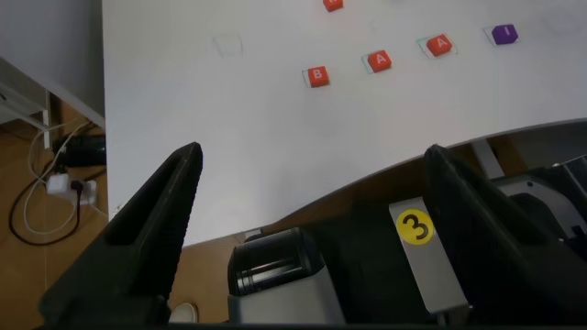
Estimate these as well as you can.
(1) Quick one: depth of the spot at pixel <15, 140>? Roughly is fine. Tell me briefly.
Solution: The depth is 118 centimetres.
(2) For the spot at pixel <404, 222> and the spot at pixel <332, 138>, which is farther from the camera? Tell me briefly.
Solution: The spot at pixel <332, 138> sits farther back.
(3) Range to the spot at pixel <244, 188>? Roughly is fine. Tell me briefly.
Solution: Estimated at 46 centimetres.
(4) Determine whether the spot at pixel <428, 32> is located at a distance greater than 20 centimetres from the camera. True or false?
Solution: true
(5) I need to know: is the spot at pixel <150, 58> over 100 centimetres from the camera? True or false?
Solution: false
(6) How far away does the spot at pixel <386, 45> sit from the point where this was shot? Roughly is fine. Tell me briefly.
Solution: Close to 54 centimetres.
(7) Give me the direct distance from the spot at pixel <150, 58> to the spot at pixel <386, 45>. Roughly is fine. Tell me briefly.
Solution: Around 44 centimetres.
